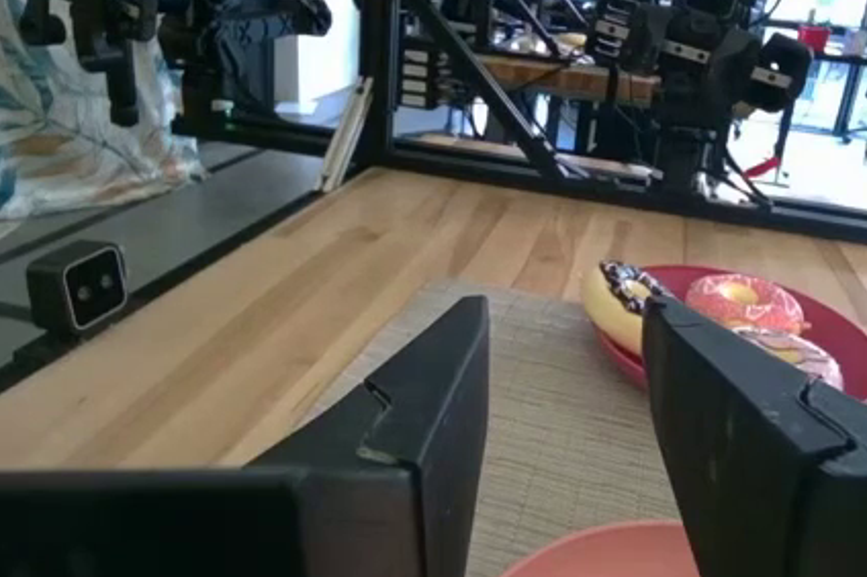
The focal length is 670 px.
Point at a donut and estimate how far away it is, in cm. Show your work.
Location: (739, 301)
Edges: (685, 298), (800, 306)
Apparent size = √((800 - 685)² + (306 - 298)²) = 115 px
True size ≈ 8.3 cm
Depth = focal length × true size / apparent size = 670 × 8.3 / 115 = 48.4 cm
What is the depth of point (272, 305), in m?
0.478
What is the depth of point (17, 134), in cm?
219.3
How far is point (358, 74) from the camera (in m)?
0.772
